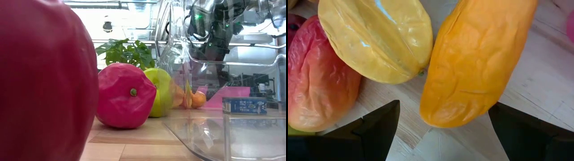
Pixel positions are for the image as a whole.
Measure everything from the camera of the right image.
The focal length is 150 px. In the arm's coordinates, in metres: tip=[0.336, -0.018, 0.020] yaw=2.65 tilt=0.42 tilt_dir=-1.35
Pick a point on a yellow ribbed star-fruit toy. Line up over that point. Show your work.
Yellow ribbed star-fruit toy: pixel (377, 37)
Going straight down, the gripper lands at: (445, 106)
Error right in the picture: about -0.032 m
Error up in the picture: about 0.044 m
Picture right, in the arm's axes = (cos(yaw), sin(yaw)) = (cos(2.65), sin(2.65)) = (-0.882, 0.472)
Picture up, in the arm's axes = (-sin(yaw), cos(yaw)) = (-0.472, -0.882)
Move = error right * picture right + error up * picture up = -0.032 * (-0.882, 0.472) + 0.044 * (-0.472, -0.882) = (0.007, -0.054) m
Target = tip + move = (0.336, -0.018) + (0.007, -0.054) = (0.343, -0.072) m
Distance to move = sqrt(0.007^2 + (-0.054)^2) = 0.054 m
Lined up already (within 0.02 m)? 0.054 >= 0.02, so no
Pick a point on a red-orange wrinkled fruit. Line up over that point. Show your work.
Red-orange wrinkled fruit: pixel (319, 85)
Going straight down, the gripper lands at: (445, 106)
Error right in the picture: about -0.104 m
Error up in the picture: about 0.015 m
Picture right, in the arm's axes = (cos(yaw), sin(yaw)) = (cos(2.65), sin(2.65)) = (-0.882, 0.472)
Picture up, in the arm's axes = (-sin(yaw), cos(yaw)) = (-0.472, -0.882)
Move = error right * picture right + error up * picture up = -0.104 * (-0.882, 0.472) + 0.015 * (-0.472, -0.882) = (0.085, -0.062) m
Target = tip + move = (0.336, -0.018) + (0.085, -0.062) = (0.421, -0.080) m
Distance to move = sqrt(0.085^2 + (-0.062)^2) = 0.105 m
Lined up already (within 0.02 m)? 0.105 >= 0.02, so no
